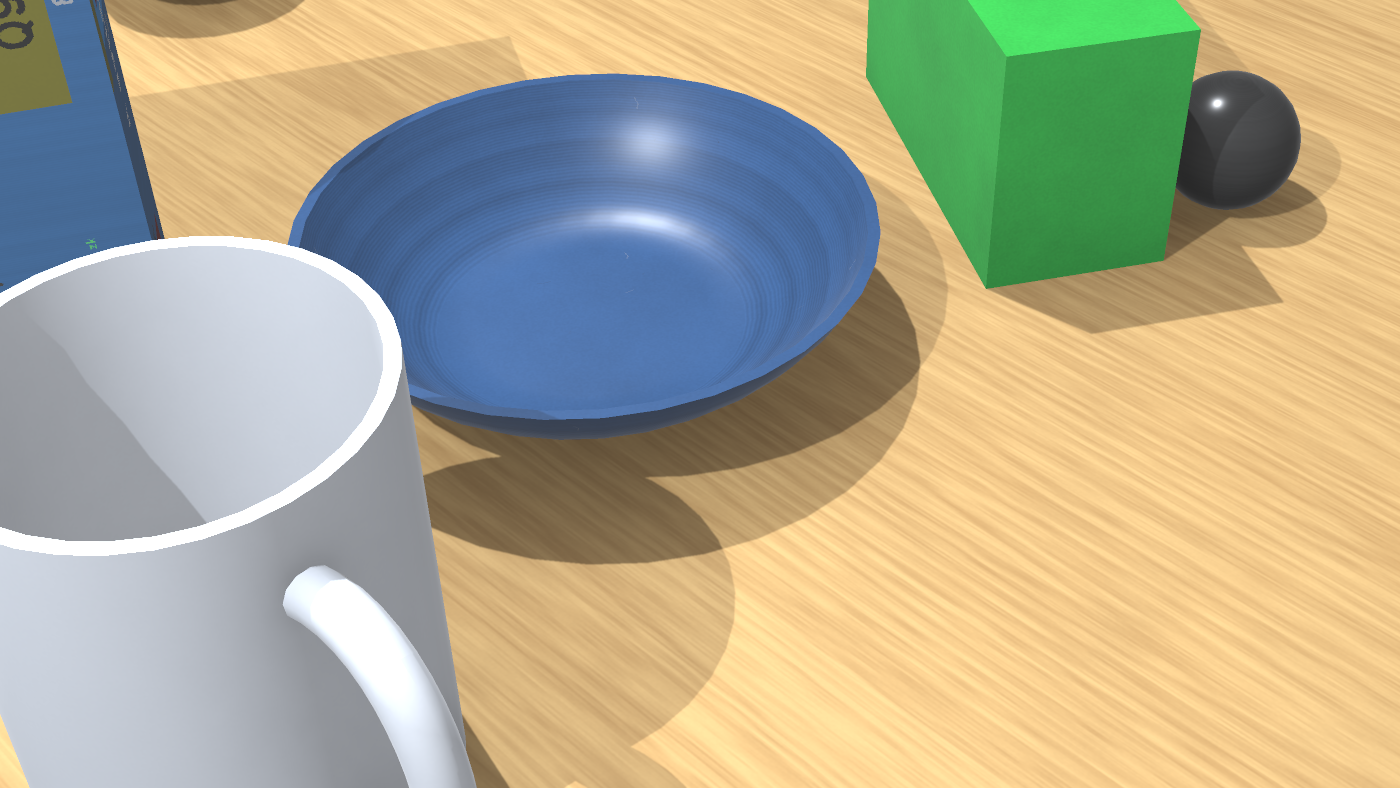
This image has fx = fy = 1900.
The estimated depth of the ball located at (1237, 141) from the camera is 49.3 cm.
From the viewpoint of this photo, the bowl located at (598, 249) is 50.5 cm away.
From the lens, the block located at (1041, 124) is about 46.5 cm away.
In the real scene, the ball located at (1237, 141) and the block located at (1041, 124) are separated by 6.3 cm, point to point.
